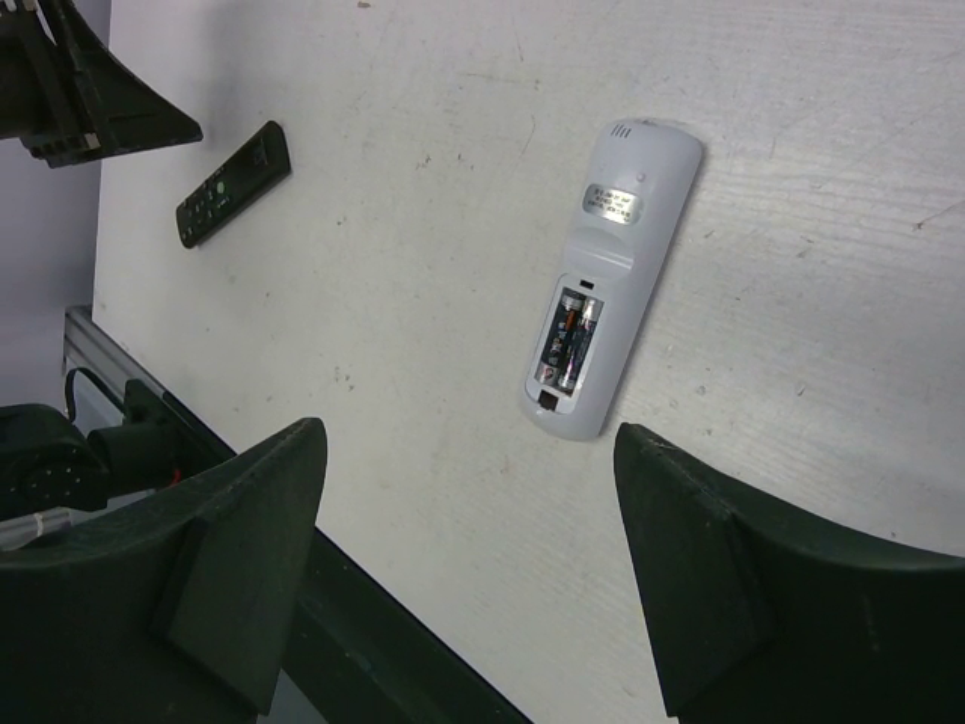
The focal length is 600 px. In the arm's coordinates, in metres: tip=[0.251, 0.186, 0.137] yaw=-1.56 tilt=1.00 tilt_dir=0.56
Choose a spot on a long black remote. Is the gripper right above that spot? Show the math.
Long black remote: pixel (260, 165)
Spot straight below the gripper: (672, 387)
Gap right in the picture ~ -0.292 m
Gap up in the picture ~ 0.137 m
Picture right, in the arm's axes = (cos(yaw), sin(yaw)) = (cos(-1.56), sin(-1.56)) = (0.011, -1.000)
Picture up, in the arm's axes = (-sin(yaw), cos(yaw)) = (1.000, 0.011)
Move = gap right * picture right + gap up * picture up = -0.292 * (0.011, -1.000) + 0.137 * (1.000, 0.011) = (0.134, 0.294) m
Goal = tip + move = (0.251, 0.186) + (0.134, 0.294) = (0.385, 0.480) m
Distance to move = sqrt(0.134**2 + 0.294**2) = 0.323 m
Lined up (within 0.02 m)? 0.323 >= 0.02, so no
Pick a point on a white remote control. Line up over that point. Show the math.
White remote control: pixel (644, 162)
Spot straight below the gripper: (672, 387)
Gap right in the picture ~ -0.005 m
Gap up in the picture ~ 0.091 m
Picture right, in the arm's axes = (cos(yaw), sin(yaw)) = (cos(-1.56), sin(-1.56)) = (0.011, -1.000)
Picture up, in the arm's axes = (-sin(yaw), cos(yaw)) = (1.000, 0.011)
Move = gap right * picture right + gap up * picture up = -0.005 * (0.011, -1.000) + 0.091 * (1.000, 0.011) = (0.091, 0.006) m
Goal = tip + move = (0.251, 0.186) + (0.091, 0.006) = (0.342, 0.192) m
Distance to move = sqrt(0.091**2 + 0.006**2) = 0.091 m
Already lined up (within 0.02 m)? 0.091 >= 0.02, so no
